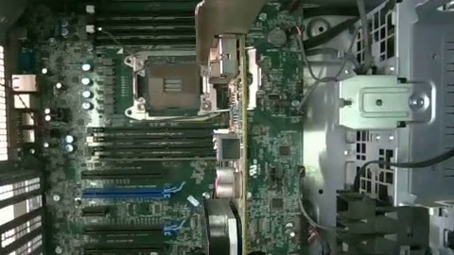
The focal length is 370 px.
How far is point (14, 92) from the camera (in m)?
0.375
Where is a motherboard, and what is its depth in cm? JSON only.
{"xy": [126, 135], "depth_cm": 40.5}
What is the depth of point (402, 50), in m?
0.333
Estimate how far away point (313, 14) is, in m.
0.418
